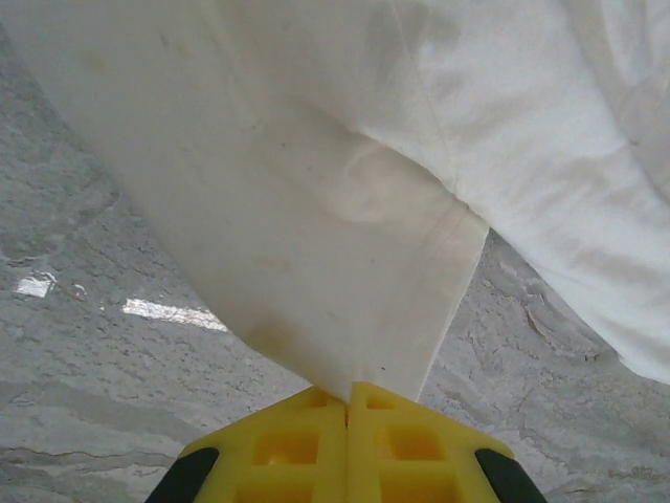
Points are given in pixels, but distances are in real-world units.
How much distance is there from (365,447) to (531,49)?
5.67 inches

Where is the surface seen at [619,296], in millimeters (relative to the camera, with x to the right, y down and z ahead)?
(141, 22, 206)

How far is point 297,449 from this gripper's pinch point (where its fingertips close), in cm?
2.3

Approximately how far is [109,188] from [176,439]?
108mm

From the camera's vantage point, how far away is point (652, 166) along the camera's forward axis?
18.7cm

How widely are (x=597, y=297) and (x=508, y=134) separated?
0.347 feet

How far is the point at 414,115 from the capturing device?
0.480ft

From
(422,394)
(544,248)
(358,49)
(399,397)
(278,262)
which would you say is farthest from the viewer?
(422,394)

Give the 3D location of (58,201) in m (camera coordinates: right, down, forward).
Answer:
(-0.088, -0.016, 0.127)

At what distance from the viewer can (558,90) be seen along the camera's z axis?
0.501ft

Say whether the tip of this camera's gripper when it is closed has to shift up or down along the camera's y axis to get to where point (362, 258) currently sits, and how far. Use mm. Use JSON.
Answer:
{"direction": "up", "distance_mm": 33}

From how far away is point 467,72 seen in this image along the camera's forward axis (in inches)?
5.64

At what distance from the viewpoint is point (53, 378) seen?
0.15 m

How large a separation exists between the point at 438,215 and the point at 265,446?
125 millimetres

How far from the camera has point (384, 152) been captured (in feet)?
0.50

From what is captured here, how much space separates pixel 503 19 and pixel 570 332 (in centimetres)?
17.1

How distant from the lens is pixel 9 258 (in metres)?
0.13

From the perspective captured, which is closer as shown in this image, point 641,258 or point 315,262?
point 315,262

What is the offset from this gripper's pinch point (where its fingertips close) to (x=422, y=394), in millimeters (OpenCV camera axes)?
(41, 38, 116)

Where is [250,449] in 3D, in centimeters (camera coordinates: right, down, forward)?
(-1.4, 3.1, 6.4)

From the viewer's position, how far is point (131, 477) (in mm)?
172

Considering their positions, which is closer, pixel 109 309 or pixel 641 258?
pixel 109 309

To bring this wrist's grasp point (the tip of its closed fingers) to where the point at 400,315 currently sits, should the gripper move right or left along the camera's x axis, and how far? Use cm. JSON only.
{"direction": "right", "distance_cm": 2.6}

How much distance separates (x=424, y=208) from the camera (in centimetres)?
16.9

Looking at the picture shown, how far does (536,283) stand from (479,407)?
76 millimetres

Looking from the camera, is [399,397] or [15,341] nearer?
[399,397]

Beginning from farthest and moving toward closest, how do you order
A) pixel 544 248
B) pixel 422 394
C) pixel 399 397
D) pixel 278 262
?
pixel 422 394 > pixel 544 248 > pixel 278 262 > pixel 399 397
